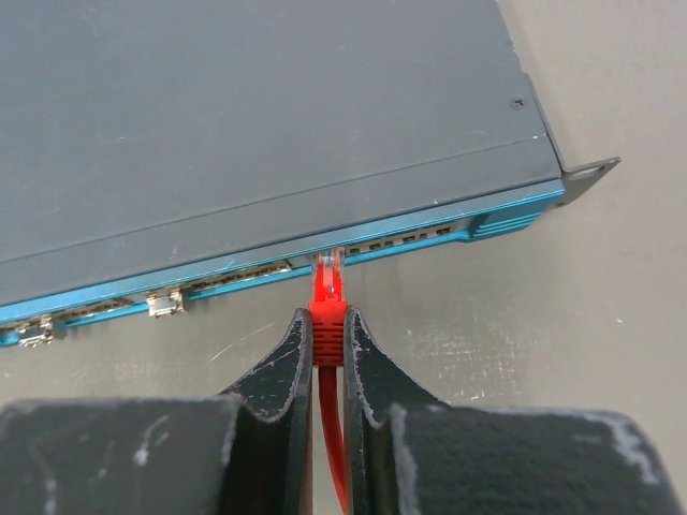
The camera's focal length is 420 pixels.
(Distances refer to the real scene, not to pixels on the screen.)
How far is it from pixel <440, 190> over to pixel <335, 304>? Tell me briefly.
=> Straight line: 52 millimetres.
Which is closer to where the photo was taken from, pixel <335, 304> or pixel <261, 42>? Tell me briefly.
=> Closer: pixel <335, 304>
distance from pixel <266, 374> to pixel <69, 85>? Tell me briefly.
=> About 152 millimetres, straight-line.
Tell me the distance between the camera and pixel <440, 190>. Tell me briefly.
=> Approximately 142 millimetres.
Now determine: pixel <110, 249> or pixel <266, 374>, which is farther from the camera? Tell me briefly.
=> pixel <110, 249>
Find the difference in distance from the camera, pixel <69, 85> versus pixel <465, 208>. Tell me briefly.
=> Estimated 25 millimetres.
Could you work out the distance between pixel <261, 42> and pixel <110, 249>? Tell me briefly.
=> Around 97 millimetres.
